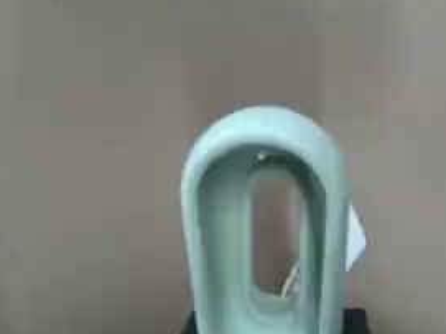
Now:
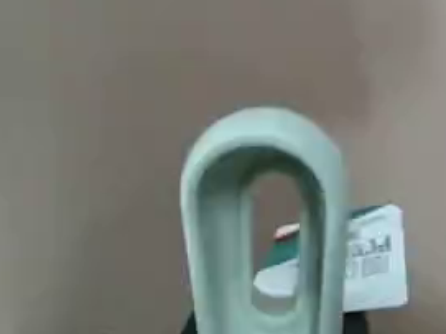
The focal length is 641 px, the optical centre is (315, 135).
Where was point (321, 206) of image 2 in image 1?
moved
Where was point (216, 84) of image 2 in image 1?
out of view
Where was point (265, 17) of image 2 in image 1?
out of view
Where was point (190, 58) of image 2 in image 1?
out of view
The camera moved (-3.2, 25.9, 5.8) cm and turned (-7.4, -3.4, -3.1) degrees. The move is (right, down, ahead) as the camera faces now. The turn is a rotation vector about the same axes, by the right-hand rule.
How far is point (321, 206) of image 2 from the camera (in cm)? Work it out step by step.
Match in image 1: it moved, so can't triangulate
Estimated depth ≈ 13.2 cm
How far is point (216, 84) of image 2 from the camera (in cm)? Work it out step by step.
Match in image 1: out of view, so can't triangulate
Estimated depth ≈ 25.3 cm
